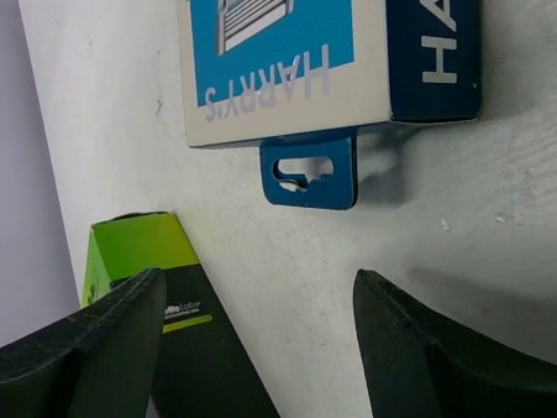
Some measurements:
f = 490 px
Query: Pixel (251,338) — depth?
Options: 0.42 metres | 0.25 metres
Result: 0.25 metres
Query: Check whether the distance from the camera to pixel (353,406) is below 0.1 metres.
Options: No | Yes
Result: No
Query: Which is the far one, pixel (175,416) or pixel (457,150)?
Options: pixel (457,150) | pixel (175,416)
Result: pixel (175,416)
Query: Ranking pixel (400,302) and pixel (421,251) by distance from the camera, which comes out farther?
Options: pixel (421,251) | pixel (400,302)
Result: pixel (421,251)
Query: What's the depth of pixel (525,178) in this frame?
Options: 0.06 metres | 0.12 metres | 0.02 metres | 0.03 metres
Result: 0.12 metres
